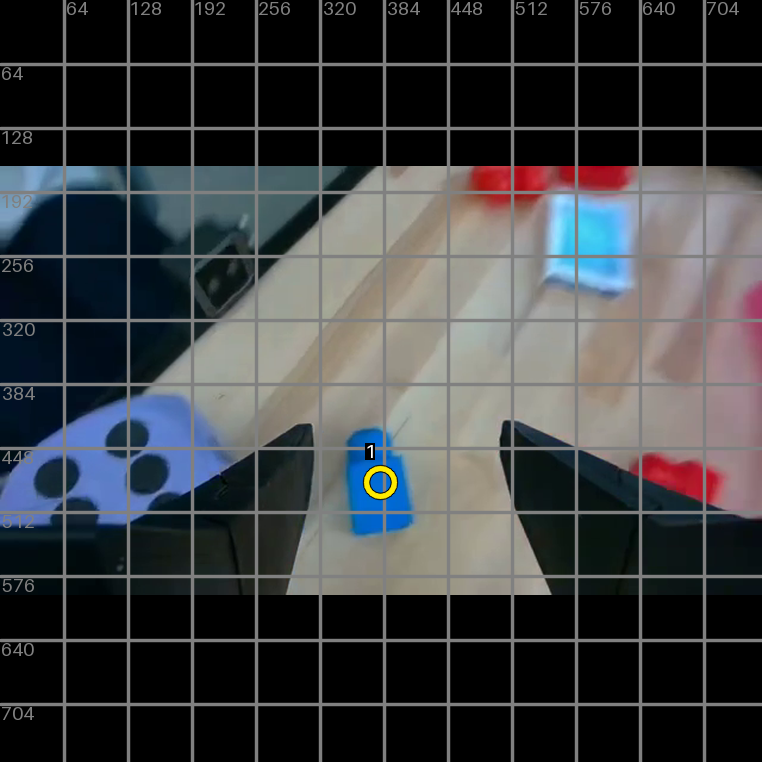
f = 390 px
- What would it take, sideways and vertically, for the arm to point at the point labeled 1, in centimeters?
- 1.0 centimeters left, then 7.2 centimeters down
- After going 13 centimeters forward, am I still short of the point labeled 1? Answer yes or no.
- no
